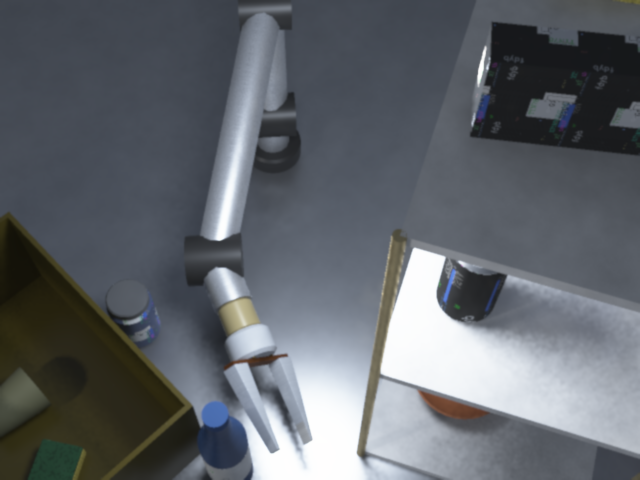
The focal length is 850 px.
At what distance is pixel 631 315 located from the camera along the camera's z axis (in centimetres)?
94.0

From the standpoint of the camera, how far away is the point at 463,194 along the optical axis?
0.677 m

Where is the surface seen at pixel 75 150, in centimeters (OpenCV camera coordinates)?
(-40.3, -14.8, 140.8)

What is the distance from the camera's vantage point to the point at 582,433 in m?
0.873

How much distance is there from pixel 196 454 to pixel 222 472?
112mm

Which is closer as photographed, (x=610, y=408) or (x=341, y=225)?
(x=610, y=408)

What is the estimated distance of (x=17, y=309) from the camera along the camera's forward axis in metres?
1.259

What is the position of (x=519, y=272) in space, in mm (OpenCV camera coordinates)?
(151, 25, 647)

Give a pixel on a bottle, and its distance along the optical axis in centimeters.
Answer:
(224, 444), 99.0 centimeters

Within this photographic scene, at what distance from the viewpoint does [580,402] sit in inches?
35.01

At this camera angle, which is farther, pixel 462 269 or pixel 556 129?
pixel 462 269

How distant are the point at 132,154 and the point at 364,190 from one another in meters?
0.386

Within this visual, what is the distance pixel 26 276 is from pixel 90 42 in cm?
48.6

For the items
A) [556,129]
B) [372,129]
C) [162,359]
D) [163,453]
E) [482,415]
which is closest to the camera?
[556,129]

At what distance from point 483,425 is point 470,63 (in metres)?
0.595

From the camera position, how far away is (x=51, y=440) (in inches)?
45.74

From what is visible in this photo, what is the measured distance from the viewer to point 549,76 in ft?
2.069

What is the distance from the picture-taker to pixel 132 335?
1.192 metres
